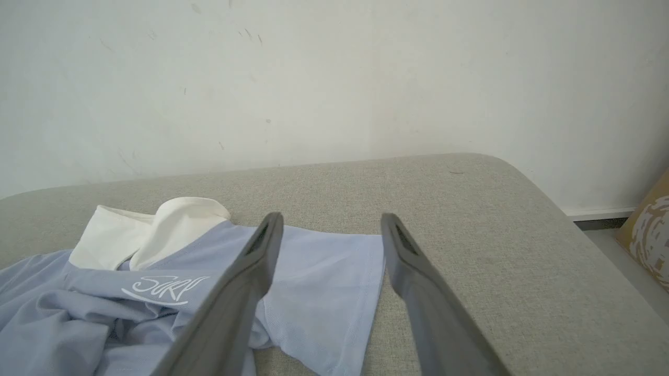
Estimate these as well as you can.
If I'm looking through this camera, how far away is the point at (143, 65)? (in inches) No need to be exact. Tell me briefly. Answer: Approximately 19 inches.
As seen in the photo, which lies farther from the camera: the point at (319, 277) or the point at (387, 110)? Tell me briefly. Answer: I'd go with the point at (387, 110).
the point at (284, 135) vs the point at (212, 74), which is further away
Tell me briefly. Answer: It's the point at (284, 135).
